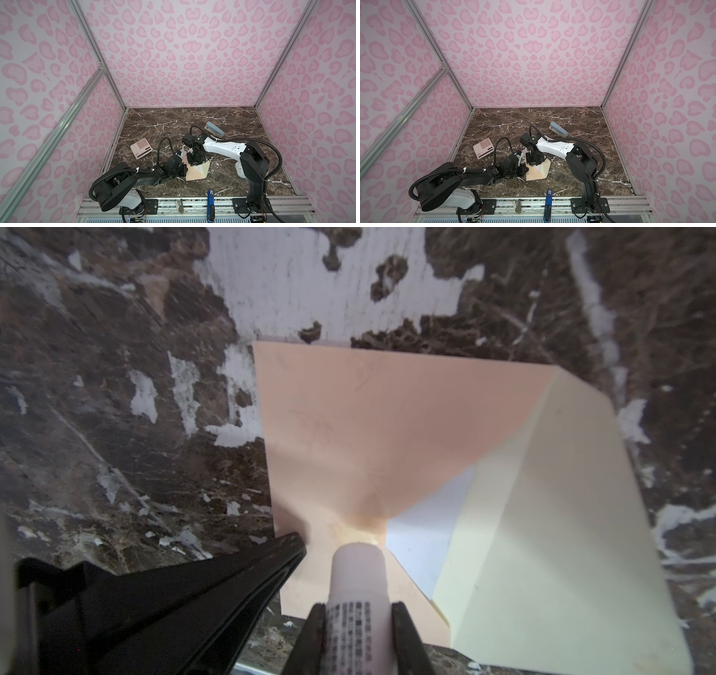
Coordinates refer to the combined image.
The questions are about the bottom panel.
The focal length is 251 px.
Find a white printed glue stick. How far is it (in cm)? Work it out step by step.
Position in the image: (358, 584)
Endpoints: (325, 608), (391, 608)
Apparent span = 391 - 325 = 66 px
Actual span: about 2.3 cm
Depth = focal length * actual span / apparent span = 251 * 2.3 / 66 = 8.7 cm
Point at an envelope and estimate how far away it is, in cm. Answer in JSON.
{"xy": [368, 429], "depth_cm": 10.8}
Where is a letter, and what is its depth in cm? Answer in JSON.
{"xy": [426, 522], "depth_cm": 12.2}
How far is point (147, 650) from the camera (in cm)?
8.1
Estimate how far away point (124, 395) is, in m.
0.123
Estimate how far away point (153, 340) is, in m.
0.109
